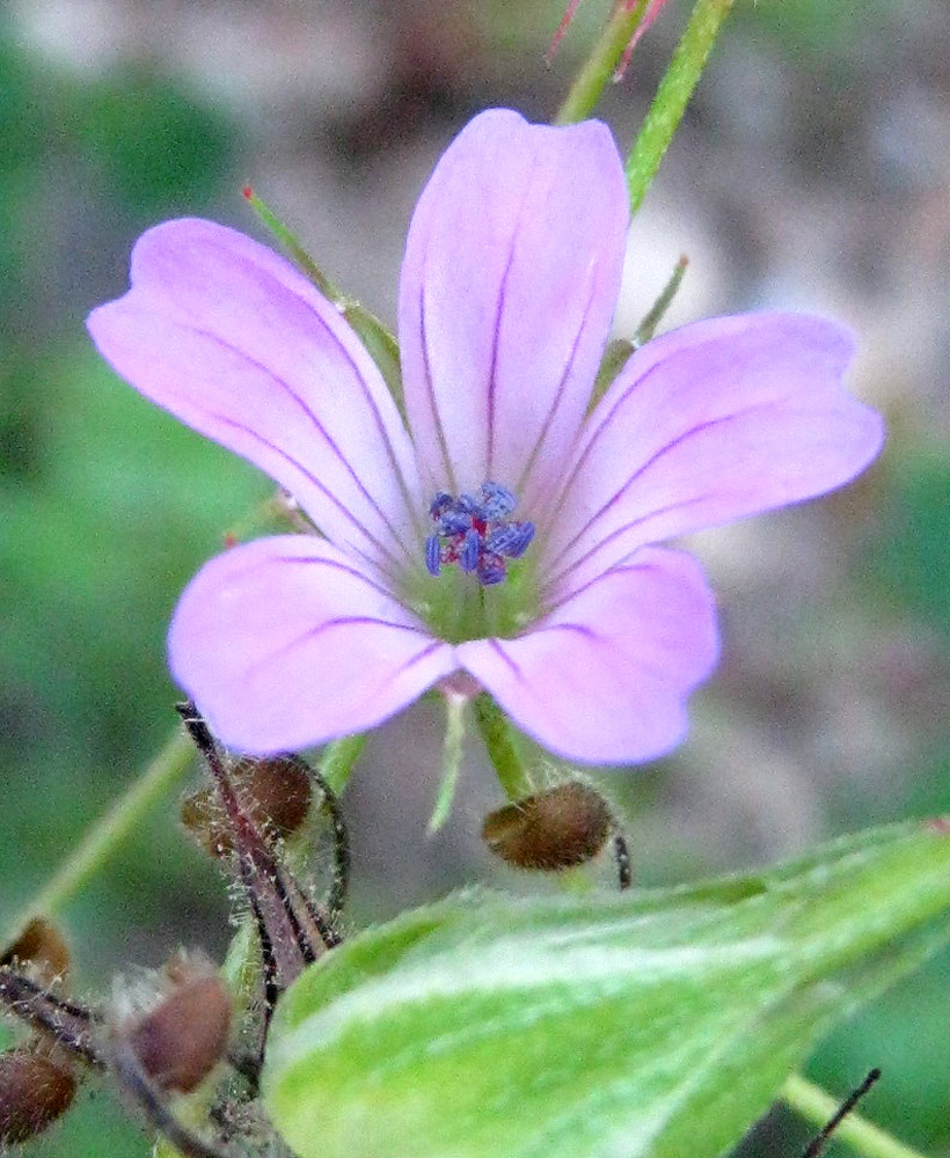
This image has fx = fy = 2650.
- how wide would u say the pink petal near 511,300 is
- 0.6 cm
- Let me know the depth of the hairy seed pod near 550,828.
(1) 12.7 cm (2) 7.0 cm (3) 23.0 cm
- (2)
